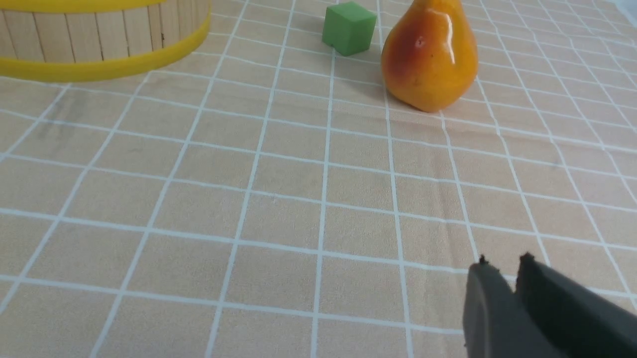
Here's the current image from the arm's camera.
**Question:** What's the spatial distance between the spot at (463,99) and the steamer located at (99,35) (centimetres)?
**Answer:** 30.2

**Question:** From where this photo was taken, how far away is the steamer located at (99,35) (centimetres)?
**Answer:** 32.1

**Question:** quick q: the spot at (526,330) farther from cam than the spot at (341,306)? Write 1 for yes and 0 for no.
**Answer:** 0

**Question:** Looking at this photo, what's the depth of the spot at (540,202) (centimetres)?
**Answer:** 32.8

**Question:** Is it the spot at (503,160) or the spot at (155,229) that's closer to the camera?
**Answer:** spot at (155,229)

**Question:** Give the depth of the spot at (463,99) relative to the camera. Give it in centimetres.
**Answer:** 41.6

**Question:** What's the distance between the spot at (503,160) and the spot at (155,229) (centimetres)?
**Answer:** 26.1

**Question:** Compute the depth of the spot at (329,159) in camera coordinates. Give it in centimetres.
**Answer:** 32.4

